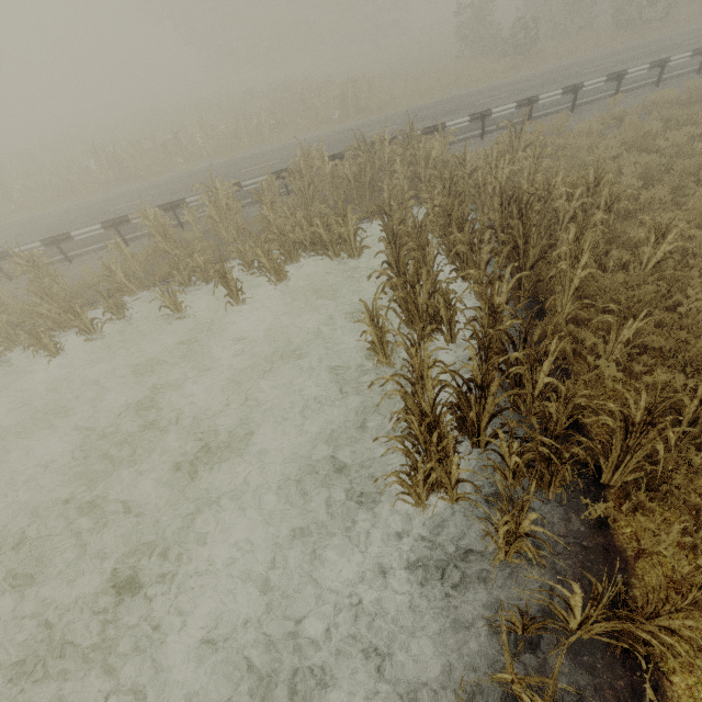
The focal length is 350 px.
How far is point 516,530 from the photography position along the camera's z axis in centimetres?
338

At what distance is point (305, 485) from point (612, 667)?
4016mm

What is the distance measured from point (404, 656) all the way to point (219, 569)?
2.74m

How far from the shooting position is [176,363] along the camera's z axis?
867 centimetres

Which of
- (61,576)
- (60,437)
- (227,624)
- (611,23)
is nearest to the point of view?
(227,624)

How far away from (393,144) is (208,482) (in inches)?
444

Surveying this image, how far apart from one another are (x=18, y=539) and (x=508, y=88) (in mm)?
24773

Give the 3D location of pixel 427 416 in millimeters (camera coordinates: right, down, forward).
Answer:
(1036, 887, 4770)

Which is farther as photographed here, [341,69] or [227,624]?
[341,69]

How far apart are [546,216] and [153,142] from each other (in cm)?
2104

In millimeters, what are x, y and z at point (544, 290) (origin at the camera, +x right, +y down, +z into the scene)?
(3790, -1192, 6871)

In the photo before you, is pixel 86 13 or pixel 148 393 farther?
pixel 86 13

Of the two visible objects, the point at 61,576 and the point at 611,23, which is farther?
the point at 611,23

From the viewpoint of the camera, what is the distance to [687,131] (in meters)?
10.5

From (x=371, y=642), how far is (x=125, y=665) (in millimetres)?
3229

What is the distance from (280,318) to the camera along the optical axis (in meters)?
9.17

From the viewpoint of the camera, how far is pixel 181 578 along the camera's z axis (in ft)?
16.7

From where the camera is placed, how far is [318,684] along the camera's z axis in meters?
3.83

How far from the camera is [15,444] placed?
25.1 feet

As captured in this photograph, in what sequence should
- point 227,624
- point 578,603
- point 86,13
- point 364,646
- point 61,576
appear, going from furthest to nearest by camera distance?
point 86,13
point 61,576
point 227,624
point 364,646
point 578,603

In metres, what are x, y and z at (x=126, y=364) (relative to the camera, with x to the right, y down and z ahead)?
(-5.75, 0.35, 8.99)

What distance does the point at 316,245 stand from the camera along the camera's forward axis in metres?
10.1

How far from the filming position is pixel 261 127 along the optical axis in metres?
20.7
